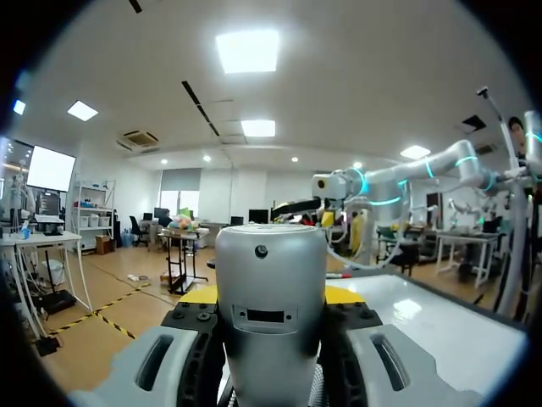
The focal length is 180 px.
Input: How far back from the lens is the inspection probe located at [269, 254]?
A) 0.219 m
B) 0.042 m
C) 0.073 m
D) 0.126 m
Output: C)
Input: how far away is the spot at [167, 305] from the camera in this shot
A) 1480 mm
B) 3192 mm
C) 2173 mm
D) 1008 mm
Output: A)
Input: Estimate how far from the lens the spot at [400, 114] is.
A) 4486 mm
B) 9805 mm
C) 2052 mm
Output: C)
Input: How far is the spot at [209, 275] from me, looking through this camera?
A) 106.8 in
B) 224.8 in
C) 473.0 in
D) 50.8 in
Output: A)
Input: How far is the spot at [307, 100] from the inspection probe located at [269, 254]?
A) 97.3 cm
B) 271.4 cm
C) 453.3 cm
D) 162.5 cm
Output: B)
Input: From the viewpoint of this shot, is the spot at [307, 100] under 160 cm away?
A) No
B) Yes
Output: A)
